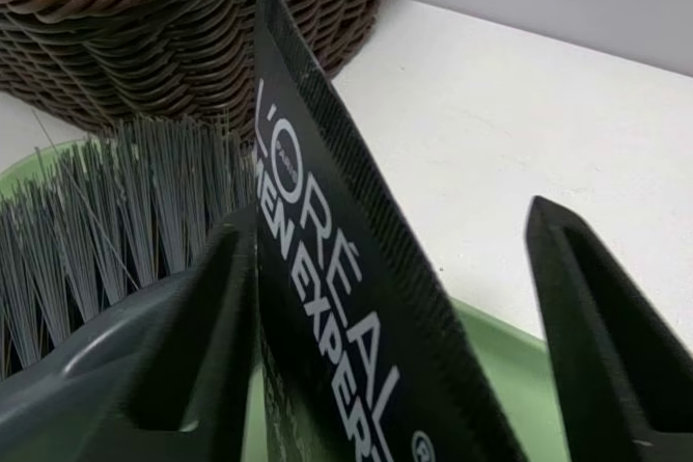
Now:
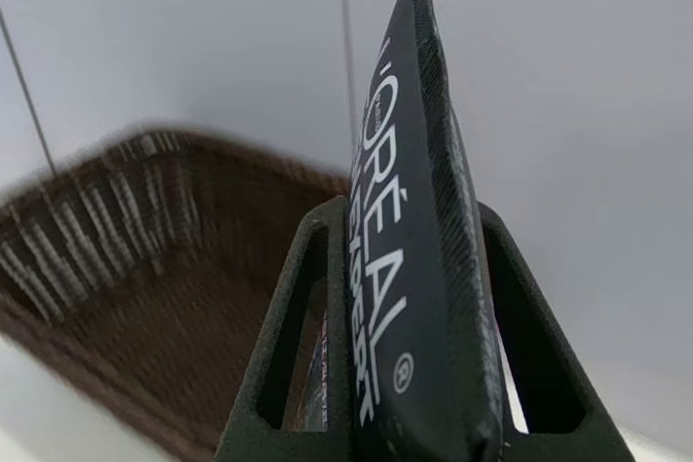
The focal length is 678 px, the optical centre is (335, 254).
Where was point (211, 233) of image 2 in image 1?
out of view
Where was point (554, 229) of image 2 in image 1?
out of view
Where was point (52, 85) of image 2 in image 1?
out of view
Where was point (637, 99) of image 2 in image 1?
out of view
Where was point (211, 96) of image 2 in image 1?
out of view
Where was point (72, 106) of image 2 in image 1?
out of view
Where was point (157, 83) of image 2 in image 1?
out of view
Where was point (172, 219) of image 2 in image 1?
out of view
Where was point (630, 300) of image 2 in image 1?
out of view
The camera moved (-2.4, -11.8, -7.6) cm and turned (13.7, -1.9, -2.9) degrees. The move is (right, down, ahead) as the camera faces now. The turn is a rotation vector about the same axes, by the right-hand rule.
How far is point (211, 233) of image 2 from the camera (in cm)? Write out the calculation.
Same point in image 1: out of view, so can't triangulate
Estimated depth ≈ 56.1 cm
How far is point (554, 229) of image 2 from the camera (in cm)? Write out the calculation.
Same point in image 1: out of view, so can't triangulate
Estimated depth ≈ 37.1 cm
